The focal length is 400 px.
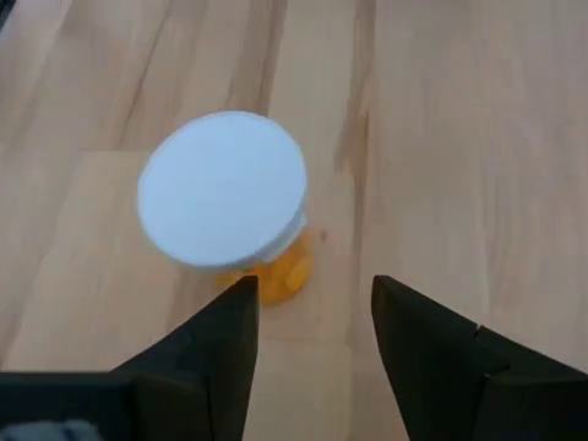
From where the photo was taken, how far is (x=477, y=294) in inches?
5.72

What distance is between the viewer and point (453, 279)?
0.486ft

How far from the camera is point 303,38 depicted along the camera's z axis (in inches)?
8.12

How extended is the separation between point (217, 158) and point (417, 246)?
0.088 meters

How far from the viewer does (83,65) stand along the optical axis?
0.220 m

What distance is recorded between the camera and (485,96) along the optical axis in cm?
17.8

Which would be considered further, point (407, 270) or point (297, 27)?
point (297, 27)

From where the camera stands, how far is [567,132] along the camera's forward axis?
0.545 ft

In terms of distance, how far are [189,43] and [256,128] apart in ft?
0.458

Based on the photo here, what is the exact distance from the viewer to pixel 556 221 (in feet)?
0.499

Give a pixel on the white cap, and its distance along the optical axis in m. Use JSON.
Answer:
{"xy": [223, 188], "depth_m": 0.100}

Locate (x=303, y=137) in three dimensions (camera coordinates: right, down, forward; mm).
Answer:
(4, -38, 182)

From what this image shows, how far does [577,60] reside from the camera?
18.0 centimetres

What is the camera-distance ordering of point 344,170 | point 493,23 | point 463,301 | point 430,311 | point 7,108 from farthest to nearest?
1. point 7,108
2. point 493,23
3. point 344,170
4. point 463,301
5. point 430,311

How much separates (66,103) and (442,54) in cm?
19.6

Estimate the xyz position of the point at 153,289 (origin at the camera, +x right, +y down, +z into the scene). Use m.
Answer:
(-0.058, 0.029, 0.161)

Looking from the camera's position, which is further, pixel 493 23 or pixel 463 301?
pixel 493 23

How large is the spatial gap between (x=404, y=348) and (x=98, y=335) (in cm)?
12.6
